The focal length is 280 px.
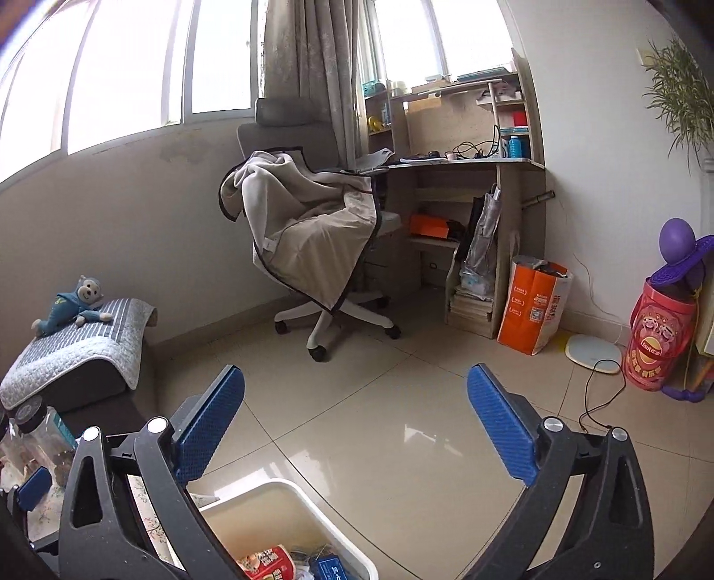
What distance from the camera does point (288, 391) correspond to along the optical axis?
86.8cm

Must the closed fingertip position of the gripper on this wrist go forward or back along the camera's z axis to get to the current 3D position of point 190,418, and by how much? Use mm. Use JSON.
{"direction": "back", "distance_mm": 55}

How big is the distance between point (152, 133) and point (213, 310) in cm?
90.9

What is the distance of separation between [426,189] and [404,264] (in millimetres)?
421

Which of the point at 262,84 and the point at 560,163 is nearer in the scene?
the point at 560,163

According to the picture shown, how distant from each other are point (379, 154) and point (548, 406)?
140.8 cm

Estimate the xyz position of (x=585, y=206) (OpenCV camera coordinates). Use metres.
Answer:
(0.891, -0.334, 0.760)

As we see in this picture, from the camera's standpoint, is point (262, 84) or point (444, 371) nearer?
point (444, 371)

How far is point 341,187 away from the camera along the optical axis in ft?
3.351

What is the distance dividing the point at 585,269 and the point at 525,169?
1.571ft

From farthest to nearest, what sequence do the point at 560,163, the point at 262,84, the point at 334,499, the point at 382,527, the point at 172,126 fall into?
the point at 262,84 → the point at 172,126 → the point at 560,163 → the point at 334,499 → the point at 382,527

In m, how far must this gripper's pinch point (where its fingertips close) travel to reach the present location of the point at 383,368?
0.855

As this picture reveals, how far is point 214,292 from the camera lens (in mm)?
1194

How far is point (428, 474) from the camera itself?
1.760 feet

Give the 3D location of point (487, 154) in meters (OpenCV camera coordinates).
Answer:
(0.618, -0.649, 1.083)

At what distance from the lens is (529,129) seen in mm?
829

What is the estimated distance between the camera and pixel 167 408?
755 millimetres

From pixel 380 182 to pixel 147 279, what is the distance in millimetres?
1170

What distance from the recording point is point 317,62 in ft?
3.463

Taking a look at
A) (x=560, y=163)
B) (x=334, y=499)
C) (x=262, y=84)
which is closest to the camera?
(x=334, y=499)

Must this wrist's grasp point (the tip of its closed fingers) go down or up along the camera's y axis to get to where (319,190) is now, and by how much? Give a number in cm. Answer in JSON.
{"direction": "up", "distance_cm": 40.6}

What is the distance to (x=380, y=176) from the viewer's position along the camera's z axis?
1.236 meters

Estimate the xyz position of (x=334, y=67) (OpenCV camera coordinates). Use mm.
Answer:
(-118, -1149, 1063)

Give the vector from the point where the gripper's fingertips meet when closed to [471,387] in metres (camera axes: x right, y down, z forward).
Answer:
(0.050, 0.006, -0.019)

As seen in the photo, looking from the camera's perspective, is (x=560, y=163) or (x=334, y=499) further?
(x=560, y=163)

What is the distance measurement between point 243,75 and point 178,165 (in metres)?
0.600

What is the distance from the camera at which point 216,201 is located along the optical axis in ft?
3.631
